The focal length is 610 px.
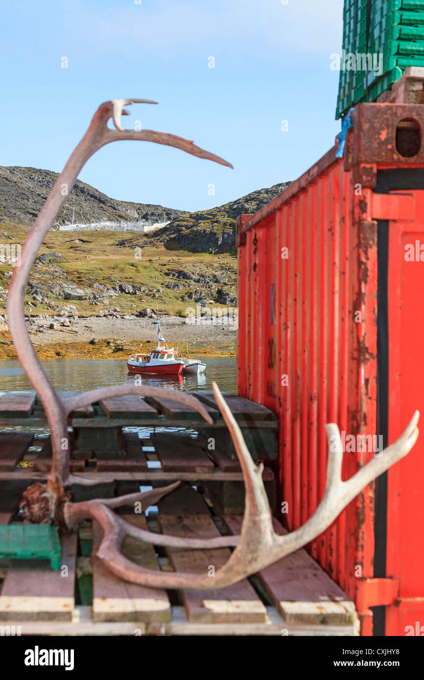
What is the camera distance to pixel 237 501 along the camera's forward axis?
184 inches

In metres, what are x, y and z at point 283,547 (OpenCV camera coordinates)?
(0.36, 1.05, 3.08)

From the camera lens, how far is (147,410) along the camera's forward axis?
188 inches

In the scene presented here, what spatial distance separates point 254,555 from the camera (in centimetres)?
306

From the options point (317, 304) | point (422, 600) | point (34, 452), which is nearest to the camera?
point (422, 600)

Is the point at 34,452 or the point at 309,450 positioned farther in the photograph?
the point at 34,452

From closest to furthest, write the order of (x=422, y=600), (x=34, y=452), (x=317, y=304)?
1. (x=422, y=600)
2. (x=317, y=304)
3. (x=34, y=452)

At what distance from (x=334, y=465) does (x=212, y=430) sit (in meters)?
2.39

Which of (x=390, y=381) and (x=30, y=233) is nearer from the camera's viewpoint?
(x=390, y=381)

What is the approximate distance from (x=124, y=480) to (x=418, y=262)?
8.77 ft

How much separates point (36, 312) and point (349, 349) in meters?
75.1

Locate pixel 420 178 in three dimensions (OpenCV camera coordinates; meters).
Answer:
(1.17, -0.91, 3.42)

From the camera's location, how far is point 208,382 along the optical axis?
1726 inches

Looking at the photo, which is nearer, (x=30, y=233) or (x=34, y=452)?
(x=30, y=233)

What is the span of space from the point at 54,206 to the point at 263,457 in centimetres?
242

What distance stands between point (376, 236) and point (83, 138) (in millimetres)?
2135

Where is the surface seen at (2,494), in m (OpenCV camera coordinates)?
(-1.70, 1.25, 4.94)

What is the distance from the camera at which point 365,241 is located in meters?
3.32

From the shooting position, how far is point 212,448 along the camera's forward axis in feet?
16.6

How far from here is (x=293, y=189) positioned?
4508 millimetres

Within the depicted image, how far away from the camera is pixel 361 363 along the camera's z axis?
3.32m

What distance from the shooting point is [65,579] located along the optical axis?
3.53 meters

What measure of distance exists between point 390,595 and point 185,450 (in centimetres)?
216
